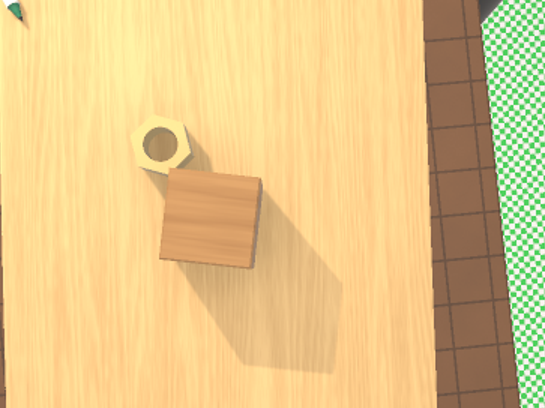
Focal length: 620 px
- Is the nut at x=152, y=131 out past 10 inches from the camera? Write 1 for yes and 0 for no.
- 1
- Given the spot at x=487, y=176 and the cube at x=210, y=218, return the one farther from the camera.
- The spot at x=487, y=176.
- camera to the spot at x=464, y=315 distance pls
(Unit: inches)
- 15.0 inches.
